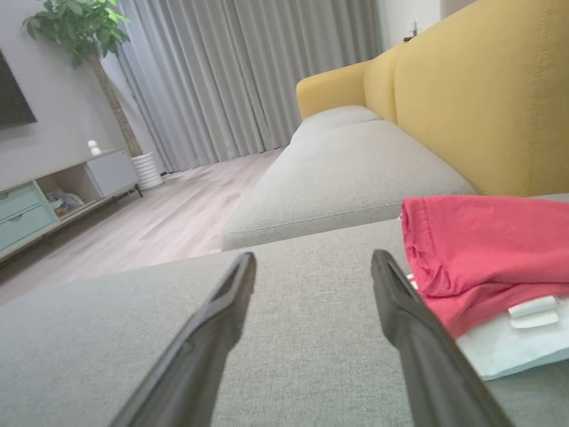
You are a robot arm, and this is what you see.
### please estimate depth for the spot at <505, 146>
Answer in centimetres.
Somewhere near 49.9 centimetres.

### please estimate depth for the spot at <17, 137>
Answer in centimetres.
Somewhere near 233.4 centimetres.

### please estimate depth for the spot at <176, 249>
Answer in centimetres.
Somewhere near 153.5 centimetres.

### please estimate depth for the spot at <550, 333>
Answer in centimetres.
Somewhere near 14.5 centimetres.

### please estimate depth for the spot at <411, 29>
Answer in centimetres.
Somewhere near 201.3 centimetres.

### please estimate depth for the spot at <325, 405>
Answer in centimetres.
Somewhere near 17.4 centimetres.

